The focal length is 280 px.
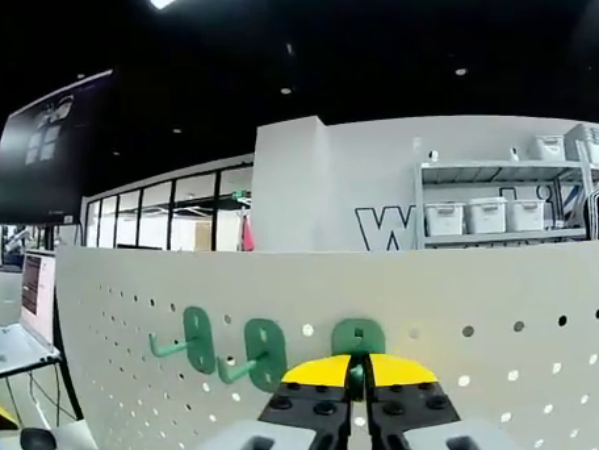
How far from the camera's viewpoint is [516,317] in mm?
92

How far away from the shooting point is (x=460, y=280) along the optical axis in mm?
106

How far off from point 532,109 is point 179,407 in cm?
345.3

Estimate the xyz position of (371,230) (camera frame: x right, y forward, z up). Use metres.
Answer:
(0.670, 2.548, -0.056)

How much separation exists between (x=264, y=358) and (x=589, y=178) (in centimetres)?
263.2

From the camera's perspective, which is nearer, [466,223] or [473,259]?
[473,259]

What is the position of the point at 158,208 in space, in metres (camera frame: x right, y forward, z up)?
(-2.547, 4.509, 0.281)

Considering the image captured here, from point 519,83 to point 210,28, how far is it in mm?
2915

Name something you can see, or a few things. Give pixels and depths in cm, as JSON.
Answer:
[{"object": "green hook", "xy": [357, 340], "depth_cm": 11.9}, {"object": "white pegboard", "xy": [549, 362], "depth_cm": 8.0}]

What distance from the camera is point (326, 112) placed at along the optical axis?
9.500ft

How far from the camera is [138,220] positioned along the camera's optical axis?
186.77 inches

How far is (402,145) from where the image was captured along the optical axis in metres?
2.555

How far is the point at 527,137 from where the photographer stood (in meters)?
2.017

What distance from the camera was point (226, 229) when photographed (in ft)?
12.744

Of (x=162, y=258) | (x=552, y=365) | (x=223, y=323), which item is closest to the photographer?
(x=552, y=365)

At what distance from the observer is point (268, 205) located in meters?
2.827

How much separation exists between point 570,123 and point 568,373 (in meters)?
3.491

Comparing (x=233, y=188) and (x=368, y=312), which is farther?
(x=233, y=188)
